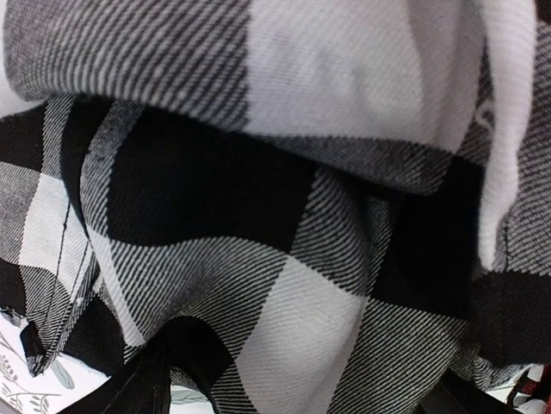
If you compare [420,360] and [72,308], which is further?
[72,308]

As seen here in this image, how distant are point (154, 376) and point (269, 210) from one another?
0.209ft

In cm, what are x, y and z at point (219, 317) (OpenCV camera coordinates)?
(-1.4, 2.8, 7.0)

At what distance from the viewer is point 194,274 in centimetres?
6.6

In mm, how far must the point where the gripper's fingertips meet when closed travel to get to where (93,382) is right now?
88

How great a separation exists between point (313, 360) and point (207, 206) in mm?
45

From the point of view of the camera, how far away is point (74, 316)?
0.277 ft

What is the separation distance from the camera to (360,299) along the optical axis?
0.216 feet

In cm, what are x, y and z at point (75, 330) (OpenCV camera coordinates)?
(-7.5, 4.6, 8.4)

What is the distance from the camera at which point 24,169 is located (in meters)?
0.078

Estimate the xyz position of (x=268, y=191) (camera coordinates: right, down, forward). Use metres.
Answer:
(-0.002, -0.003, 0.063)

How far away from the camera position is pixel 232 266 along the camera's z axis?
0.216 feet

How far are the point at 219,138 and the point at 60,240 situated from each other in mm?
72

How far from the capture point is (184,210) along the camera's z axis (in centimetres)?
6.1

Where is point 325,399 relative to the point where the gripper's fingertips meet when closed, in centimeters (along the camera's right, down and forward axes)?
(1.2, 0.0, -2.7)

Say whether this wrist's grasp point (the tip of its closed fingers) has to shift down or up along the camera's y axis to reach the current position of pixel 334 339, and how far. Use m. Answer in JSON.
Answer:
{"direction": "up", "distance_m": 0.020}

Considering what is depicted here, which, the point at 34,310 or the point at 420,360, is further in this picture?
the point at 34,310

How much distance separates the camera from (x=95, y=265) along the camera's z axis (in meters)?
0.084

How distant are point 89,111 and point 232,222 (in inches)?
1.91

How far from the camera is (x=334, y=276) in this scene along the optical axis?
64mm

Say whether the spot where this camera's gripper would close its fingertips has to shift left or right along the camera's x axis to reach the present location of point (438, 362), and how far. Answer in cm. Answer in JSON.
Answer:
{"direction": "right", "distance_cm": 3.8}

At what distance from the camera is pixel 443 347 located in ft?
0.185

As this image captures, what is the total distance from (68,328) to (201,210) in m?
0.079
